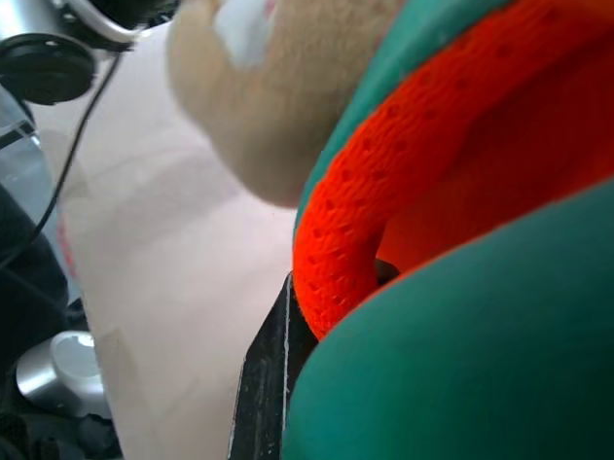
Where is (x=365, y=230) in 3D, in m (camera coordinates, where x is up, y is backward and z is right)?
(0.000, -0.063, 0.009)

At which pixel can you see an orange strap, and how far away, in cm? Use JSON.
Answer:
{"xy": [383, 190], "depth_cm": 6.1}

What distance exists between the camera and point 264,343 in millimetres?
75

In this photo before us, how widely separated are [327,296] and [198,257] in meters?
0.248

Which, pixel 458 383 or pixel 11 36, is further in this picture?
pixel 11 36

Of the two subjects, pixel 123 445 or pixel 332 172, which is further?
pixel 123 445

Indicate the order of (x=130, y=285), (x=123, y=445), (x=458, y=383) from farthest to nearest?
(x=130, y=285) → (x=123, y=445) → (x=458, y=383)

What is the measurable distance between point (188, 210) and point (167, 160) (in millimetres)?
74

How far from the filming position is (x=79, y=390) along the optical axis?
382 mm

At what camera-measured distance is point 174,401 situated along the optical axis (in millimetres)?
238

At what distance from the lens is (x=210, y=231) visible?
31.2 centimetres

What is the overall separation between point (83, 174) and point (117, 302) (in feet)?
0.535

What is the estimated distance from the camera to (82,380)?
38.6cm

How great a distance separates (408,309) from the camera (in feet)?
0.200

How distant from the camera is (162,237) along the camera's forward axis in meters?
0.315

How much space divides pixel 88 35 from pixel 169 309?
20.2cm

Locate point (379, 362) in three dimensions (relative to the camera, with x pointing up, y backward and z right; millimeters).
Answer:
(-21, -61, 12)

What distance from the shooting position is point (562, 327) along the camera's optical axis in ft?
0.171
